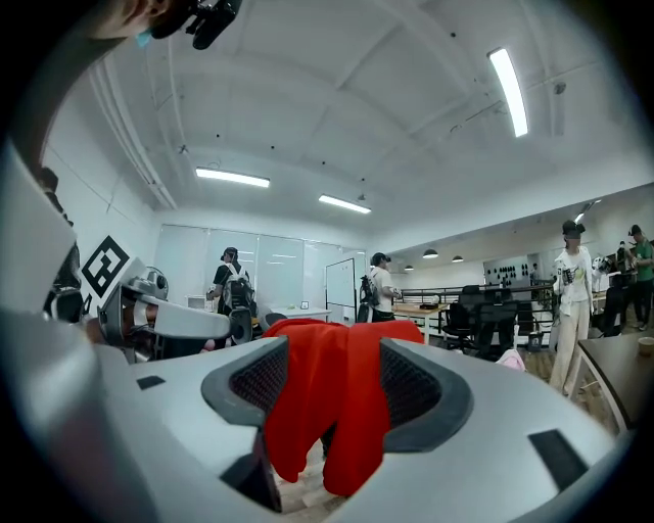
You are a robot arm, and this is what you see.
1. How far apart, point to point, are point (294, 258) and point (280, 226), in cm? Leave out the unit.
92
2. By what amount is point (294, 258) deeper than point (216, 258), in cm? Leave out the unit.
93
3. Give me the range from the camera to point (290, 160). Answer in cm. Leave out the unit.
294
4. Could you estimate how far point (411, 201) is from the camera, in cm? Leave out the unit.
382
